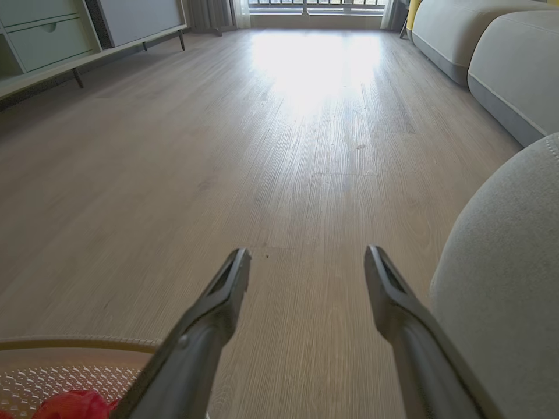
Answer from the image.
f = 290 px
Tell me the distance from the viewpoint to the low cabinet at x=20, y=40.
107.4 centimetres
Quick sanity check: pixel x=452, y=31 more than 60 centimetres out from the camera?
yes
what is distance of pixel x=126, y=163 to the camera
90.8 centimetres
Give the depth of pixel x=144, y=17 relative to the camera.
166.1 centimetres
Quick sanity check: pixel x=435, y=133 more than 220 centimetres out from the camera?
no
